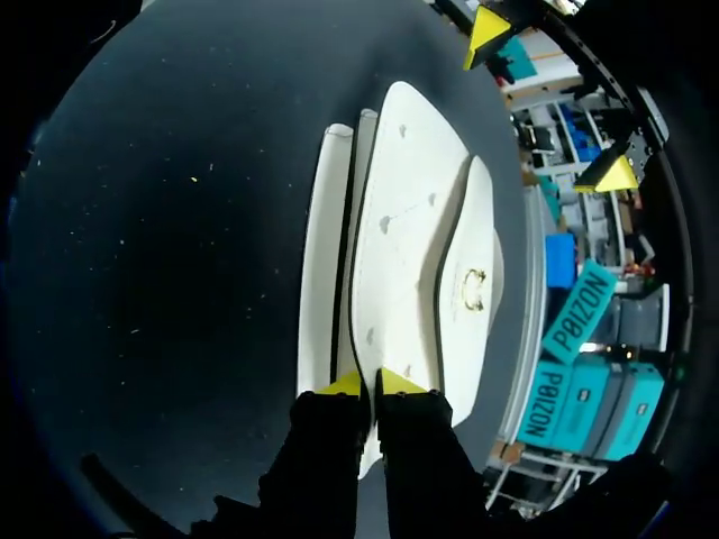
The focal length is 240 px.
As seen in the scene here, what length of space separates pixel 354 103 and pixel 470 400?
24.3 cm

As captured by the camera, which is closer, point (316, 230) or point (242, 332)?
point (242, 332)

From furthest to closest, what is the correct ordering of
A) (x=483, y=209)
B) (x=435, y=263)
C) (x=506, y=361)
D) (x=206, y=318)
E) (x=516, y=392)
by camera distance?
(x=516, y=392) → (x=506, y=361) → (x=483, y=209) → (x=435, y=263) → (x=206, y=318)

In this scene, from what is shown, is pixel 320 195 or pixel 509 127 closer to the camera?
pixel 320 195

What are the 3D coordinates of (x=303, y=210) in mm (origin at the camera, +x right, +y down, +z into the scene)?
(-37, -37, 123)

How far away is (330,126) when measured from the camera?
130 millimetres

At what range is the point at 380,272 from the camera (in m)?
0.10

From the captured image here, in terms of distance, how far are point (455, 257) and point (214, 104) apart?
162mm

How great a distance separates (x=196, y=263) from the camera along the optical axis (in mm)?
87

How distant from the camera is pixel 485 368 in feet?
0.94

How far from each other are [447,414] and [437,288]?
66 mm

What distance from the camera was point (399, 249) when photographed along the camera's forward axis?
106mm

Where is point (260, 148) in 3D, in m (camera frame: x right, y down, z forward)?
(-0.060, -0.070, 0.103)

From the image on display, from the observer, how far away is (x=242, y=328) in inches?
4.00

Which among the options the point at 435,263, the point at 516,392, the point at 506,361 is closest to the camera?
the point at 435,263

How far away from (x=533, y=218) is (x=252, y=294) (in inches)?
36.54

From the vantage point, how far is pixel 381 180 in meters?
0.10

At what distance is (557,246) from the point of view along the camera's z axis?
0.65 metres

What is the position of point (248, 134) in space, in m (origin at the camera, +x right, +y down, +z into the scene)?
(-0.066, -0.078, 0.098)

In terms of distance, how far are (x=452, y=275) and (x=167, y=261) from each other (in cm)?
14.3

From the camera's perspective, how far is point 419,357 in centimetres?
12.2

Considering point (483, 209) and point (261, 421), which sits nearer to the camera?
point (261, 421)

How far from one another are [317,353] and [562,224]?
277.0 centimetres
